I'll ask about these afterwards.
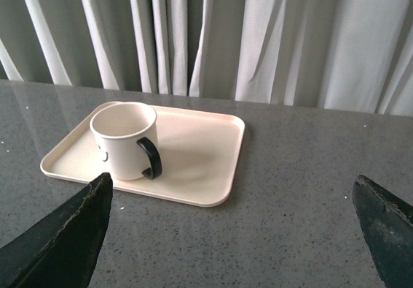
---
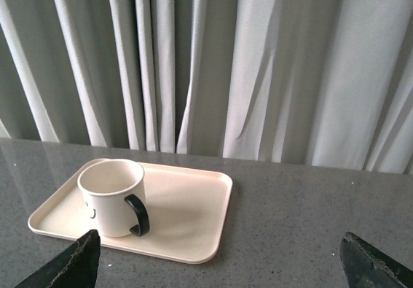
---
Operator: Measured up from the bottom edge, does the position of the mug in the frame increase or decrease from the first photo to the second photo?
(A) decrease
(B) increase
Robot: (A) decrease
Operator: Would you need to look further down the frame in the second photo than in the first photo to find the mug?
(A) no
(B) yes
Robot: (B) yes
